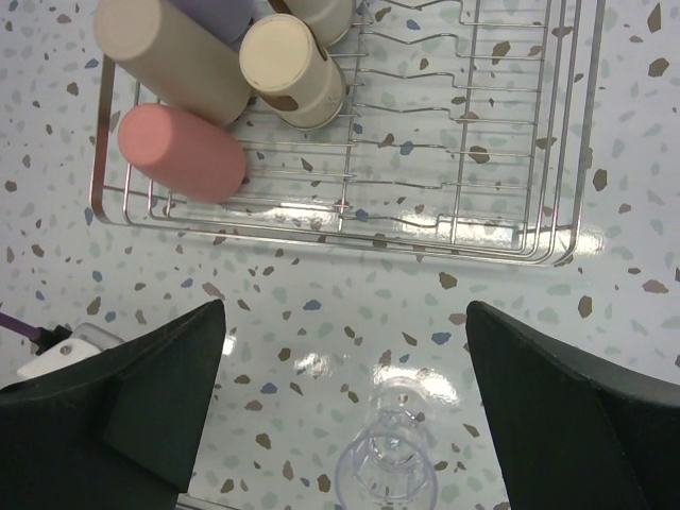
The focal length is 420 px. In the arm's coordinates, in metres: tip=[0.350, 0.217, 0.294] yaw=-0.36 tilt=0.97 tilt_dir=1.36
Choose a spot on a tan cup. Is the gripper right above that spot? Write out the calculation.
Tan cup: pixel (287, 66)
Going straight down, the gripper lands at: (407, 300)
Error right in the image ≈ -0.081 m
Error up in the image ≈ 0.186 m
Image right, in the arm's axes = (cos(yaw), sin(yaw)) = (cos(-0.36), sin(-0.36)) = (0.936, -0.352)
Image up, in the arm's axes = (-sin(yaw), cos(yaw)) = (0.352, 0.936)
Move = error right × image right + error up × image up = -0.081 × (0.936, -0.352) + 0.186 × (0.352, 0.936) = (-0.010, 0.203) m
Target = tip + move = (0.350, 0.217) + (-0.010, 0.203) = (0.340, 0.420) m
Length of the move = √((-0.010)² + 0.203²) = 0.203 m
Lined up (within 0.02 m)? 0.203 ≥ 0.02, so no
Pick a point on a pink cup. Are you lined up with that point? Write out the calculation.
Pink cup: pixel (177, 149)
Going straight down, the gripper lands at: (407, 300)
Error right in the image ≈ -0.172 m
Error up in the image ≈ 0.124 m
Image right, in the arm's axes = (cos(yaw), sin(yaw)) = (cos(-0.36), sin(-0.36)) = (0.936, -0.352)
Image up, in the arm's axes = (-sin(yaw), cos(yaw)) = (0.352, 0.936)
Move = error right × image right + error up × image up = -0.172 × (0.936, -0.352) + 0.124 × (0.352, 0.936) = (-0.117, 0.177) m
Target = tip + move = (0.350, 0.217) + (-0.117, 0.177) = (0.233, 0.394) m
Length of the move = √((-0.117)² + 0.177²) = 0.212 m
Lined up (within 0.02 m)? 0.212 ≥ 0.02, so no
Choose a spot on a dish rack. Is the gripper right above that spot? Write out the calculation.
Dish rack: pixel (454, 153)
Going straight down, the gripper lands at: (407, 300)
Error right in the image ≈ 0.049 m
Error up in the image ≈ 0.145 m
Image right, in the arm's axes = (cos(yaw), sin(yaw)) = (cos(-0.36), sin(-0.36)) = (0.936, -0.352)
Image up, in the arm's axes = (-sin(yaw), cos(yaw)) = (0.352, 0.936)
Move = error right × image right + error up × image up = 0.049 × (0.936, -0.352) + 0.145 × (0.352, 0.936) = (0.097, 0.118) m
Target = tip + move = (0.350, 0.217) + (0.097, 0.118) = (0.447, 0.335) m
Length of the move = √(0.097² + 0.118²) = 0.153 m
Lined up (within 0.02 m)? 0.153 ≥ 0.02, so no
